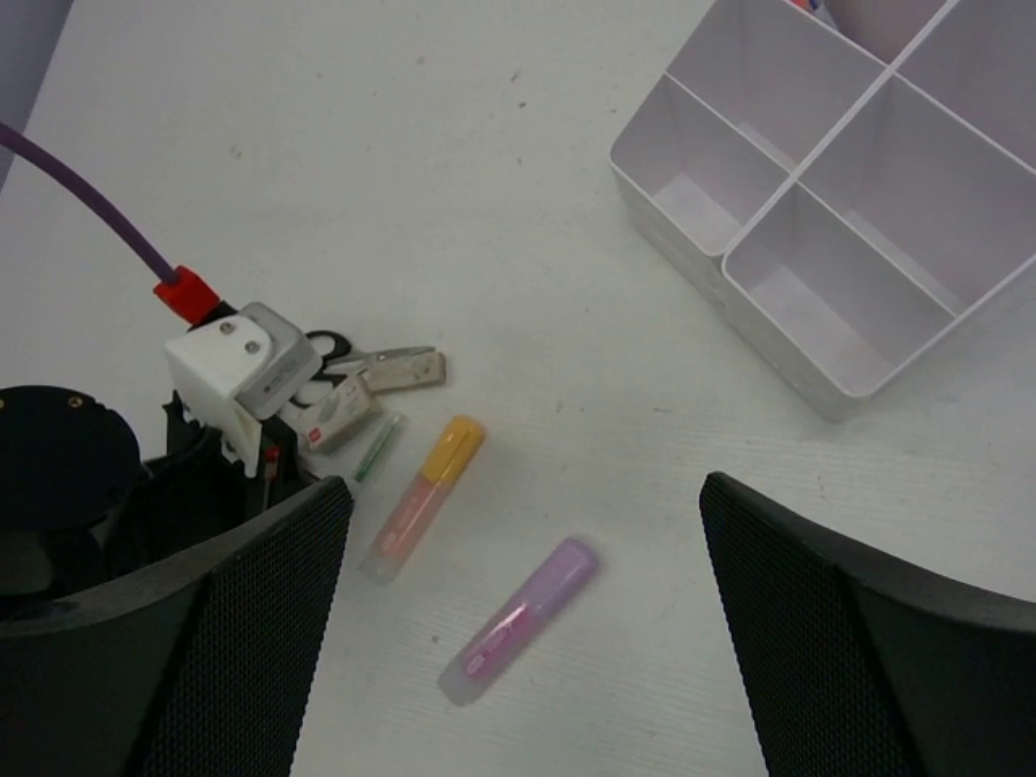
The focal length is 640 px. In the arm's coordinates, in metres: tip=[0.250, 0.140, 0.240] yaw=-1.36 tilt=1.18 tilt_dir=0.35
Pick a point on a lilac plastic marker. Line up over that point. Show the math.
Lilac plastic marker: pixel (570, 567)
Spot straight below the gripper: (667, 537)
Error right in the picture ≈ -0.056 m
Error up in the picture ≈ -0.016 m
Picture right, in the arm's axes = (cos(yaw), sin(yaw)) = (cos(-1.36), sin(-1.36)) = (0.209, -0.978)
Picture up, in the arm's axes = (-sin(yaw), cos(yaw)) = (0.978, 0.209)
Move = error right × picture right + error up × picture up = -0.056 × (0.209, -0.978) + (-0.016) × (0.978, 0.209) = (-0.027, 0.051) m
New position = tip + move = (0.250, 0.140) + (-0.027, 0.051) = (0.223, 0.191) m
Length of the move = √((-0.027)² + 0.051²) = 0.058 m
Lined up before moving (within 0.02 m)? 0.058 ≥ 0.02, so no
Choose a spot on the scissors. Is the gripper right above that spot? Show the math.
Scissors: pixel (343, 356)
Spot straight below the gripper: (667, 537)
Error right in the picture ≈ -0.219 m
Error up in the picture ≈ 0.132 m
Picture right, in the arm's axes = (cos(yaw), sin(yaw)) = (cos(-1.36), sin(-1.36)) = (0.209, -0.978)
Picture up, in the arm's axes = (-sin(yaw), cos(yaw)) = (0.978, 0.209)
Move = error right × picture right + error up × picture up = -0.219 × (0.209, -0.978) + 0.132 × (0.978, 0.209) = (0.083, 0.242) m
New position = tip + move = (0.250, 0.140) + (0.083, 0.242) = (0.333, 0.382) m
Length of the move = √(0.083² + 0.242²) = 0.256 m
Lined up (within 0.02 m)? 0.256 ≥ 0.02, so no
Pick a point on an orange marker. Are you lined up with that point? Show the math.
Orange marker: pixel (462, 437)
Spot straight below the gripper: (667, 537)
Error right in the picture ≈ -0.120 m
Error up in the picture ≈ 0.064 m
Picture right, in the arm's axes = (cos(yaw), sin(yaw)) = (cos(-1.36), sin(-1.36)) = (0.209, -0.978)
Picture up, in the arm's axes = (-sin(yaw), cos(yaw)) = (0.978, 0.209)
Move = error right × picture right + error up × picture up = -0.120 × (0.209, -0.978) + 0.064 × (0.978, 0.209) = (0.038, 0.131) m
New position = tip + move = (0.250, 0.140) + (0.038, 0.131) = (0.288, 0.271) m
Length of the move = √(0.038² + 0.131²) = 0.136 m
Lined up (within 0.02 m)? 0.136 ≥ 0.02, so no
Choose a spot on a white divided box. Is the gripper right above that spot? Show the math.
White divided box: pixel (839, 193)
Spot straight below the gripper: (667, 537)
Error right in the picture ≈ 0.107 m
Error up in the picture ≈ 0.170 m
Picture right, in the arm's axes = (cos(yaw), sin(yaw)) = (cos(-1.36), sin(-1.36)) = (0.209, -0.978)
Picture up, in the arm's axes = (-sin(yaw), cos(yaw)) = (0.978, 0.209)
Move = error right × picture right + error up × picture up = 0.107 × (0.209, -0.978) + 0.170 × (0.978, 0.209) = (0.189, -0.069) m
New position = tip + move = (0.250, 0.140) + (0.189, -0.069) = (0.439, 0.071) m
Length of the move = √(0.189² + (-0.069)²) = 0.201 m
Lined up (within 0.02 m)? 0.201 ≥ 0.02, so no
